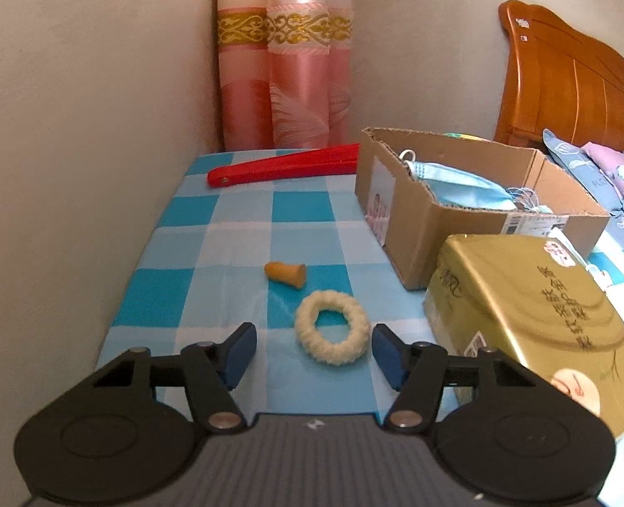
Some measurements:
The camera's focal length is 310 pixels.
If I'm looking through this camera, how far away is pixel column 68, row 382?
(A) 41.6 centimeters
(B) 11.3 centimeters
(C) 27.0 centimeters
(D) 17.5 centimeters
(B)
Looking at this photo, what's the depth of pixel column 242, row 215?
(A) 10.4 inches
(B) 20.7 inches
(A)
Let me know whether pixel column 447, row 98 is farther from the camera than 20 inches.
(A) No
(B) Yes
(B)
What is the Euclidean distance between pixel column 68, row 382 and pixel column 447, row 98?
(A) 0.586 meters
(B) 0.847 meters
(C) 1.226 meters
(C)
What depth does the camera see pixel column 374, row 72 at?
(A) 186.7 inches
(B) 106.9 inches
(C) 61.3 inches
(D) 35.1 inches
(D)
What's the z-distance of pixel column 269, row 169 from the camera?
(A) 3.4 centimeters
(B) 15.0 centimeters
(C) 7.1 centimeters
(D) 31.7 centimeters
(D)
